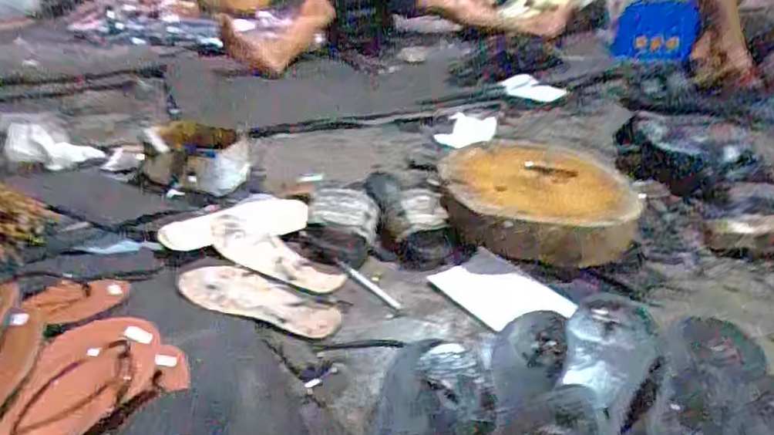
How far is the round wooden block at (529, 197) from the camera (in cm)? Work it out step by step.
Edges: (437, 173), (643, 212)
True size ≈ 36.6 cm
Size in the image = sqrt((643 - 437)^2 + (212 - 173)^2) = 210 px
Focal length ≈ 580 px
Depth = focal length * true size / size in the image = 580 * 36.6 / 210 = 101.1 cm
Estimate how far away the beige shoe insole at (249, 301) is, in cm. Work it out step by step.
Edges: (178, 276), (341, 323)
True size ≈ 24.0 cm
Size in the image = sqrt((341 - 178)^2 + (323 - 276)^2) = 170 px
Depth = focal length * true size / size in the image = 580 * 24.0 / 170 = 81.9 cm
